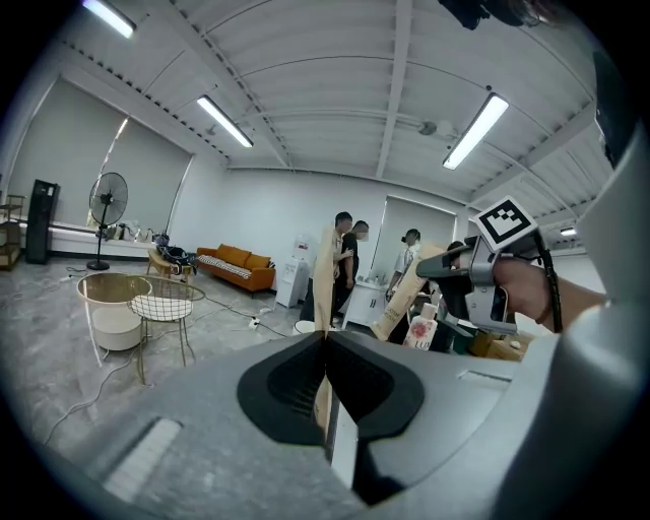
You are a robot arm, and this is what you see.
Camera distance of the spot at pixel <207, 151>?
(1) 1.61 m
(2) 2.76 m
2
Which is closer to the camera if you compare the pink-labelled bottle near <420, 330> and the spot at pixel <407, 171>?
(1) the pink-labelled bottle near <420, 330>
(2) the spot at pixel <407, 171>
1
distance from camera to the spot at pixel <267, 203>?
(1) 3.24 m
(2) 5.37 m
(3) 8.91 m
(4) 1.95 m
1
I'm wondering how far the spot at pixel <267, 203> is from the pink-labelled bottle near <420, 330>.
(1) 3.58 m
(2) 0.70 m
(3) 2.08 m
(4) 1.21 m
1
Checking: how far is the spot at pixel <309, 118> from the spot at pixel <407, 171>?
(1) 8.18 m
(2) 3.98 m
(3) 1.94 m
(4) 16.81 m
3
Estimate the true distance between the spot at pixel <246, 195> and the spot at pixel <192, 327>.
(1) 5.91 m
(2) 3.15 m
2
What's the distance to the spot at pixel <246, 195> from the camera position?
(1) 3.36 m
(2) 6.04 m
1
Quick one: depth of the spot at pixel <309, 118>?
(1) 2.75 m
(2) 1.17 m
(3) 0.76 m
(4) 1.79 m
4
